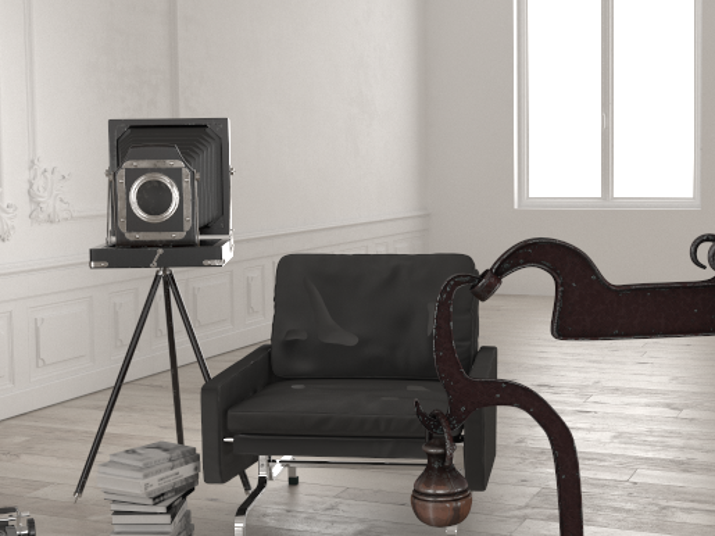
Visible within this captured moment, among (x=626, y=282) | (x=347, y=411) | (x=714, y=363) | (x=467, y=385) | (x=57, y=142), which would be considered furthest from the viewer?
(x=626, y=282)

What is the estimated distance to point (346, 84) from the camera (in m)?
10.3

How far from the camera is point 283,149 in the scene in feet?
30.5

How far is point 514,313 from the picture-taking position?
34.2 feet

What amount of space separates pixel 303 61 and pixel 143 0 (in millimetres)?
2199

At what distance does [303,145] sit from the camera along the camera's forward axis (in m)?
9.58

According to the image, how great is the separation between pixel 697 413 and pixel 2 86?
3987mm

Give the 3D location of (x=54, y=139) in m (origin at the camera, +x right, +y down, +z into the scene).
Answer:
(-1.67, -0.71, 6.79)

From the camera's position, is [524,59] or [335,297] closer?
[335,297]

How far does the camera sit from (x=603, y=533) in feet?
14.4

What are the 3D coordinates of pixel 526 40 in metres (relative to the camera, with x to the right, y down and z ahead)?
(1.62, -2.17, 11.69)

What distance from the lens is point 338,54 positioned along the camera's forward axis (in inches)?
399

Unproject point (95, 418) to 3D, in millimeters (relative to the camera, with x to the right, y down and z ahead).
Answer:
(-1375, 788, 6456)

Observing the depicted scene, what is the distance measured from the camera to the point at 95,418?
6456mm

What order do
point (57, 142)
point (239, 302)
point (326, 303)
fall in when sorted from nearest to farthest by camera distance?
point (326, 303), point (57, 142), point (239, 302)

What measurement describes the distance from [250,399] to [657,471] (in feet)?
6.32

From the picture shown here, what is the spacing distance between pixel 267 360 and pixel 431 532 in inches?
37.5

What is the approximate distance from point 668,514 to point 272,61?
213 inches

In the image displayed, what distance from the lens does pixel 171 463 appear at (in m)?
4.14

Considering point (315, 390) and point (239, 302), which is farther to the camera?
point (239, 302)

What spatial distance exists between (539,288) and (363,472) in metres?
6.69

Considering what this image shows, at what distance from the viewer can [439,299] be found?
0.73 meters

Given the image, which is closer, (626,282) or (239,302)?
(239,302)
